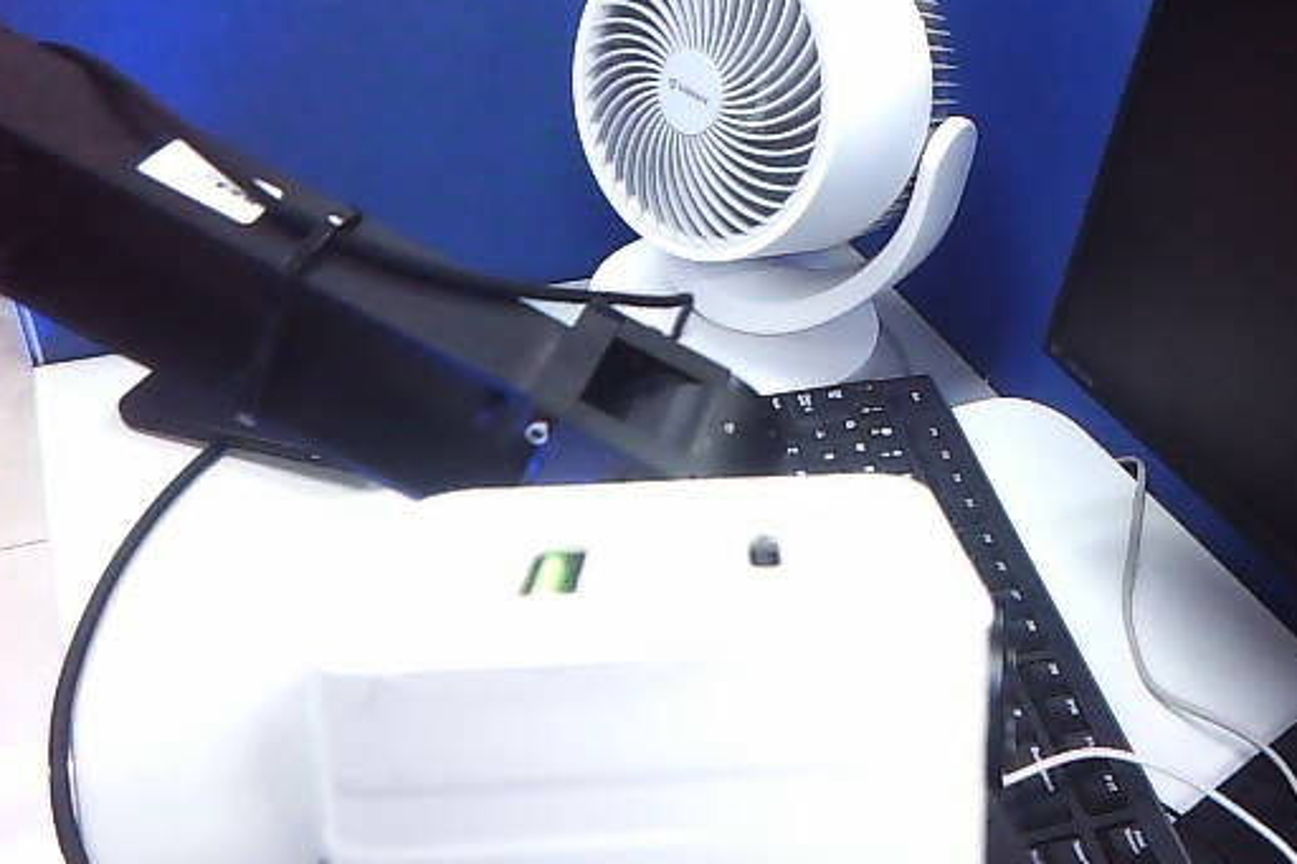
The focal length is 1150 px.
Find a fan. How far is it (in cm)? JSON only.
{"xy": [763, 59], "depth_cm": 62.0}
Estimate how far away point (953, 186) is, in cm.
71.6
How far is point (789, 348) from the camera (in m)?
0.781
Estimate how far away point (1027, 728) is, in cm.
52.2
